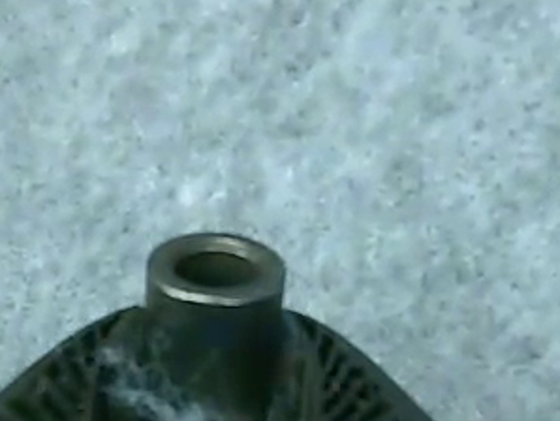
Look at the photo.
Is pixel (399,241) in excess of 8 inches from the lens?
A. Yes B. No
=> B
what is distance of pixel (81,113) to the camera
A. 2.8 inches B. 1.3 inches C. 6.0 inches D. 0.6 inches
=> C
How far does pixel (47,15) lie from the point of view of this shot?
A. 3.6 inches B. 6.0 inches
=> B
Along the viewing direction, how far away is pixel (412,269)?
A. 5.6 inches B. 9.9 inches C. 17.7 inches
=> A
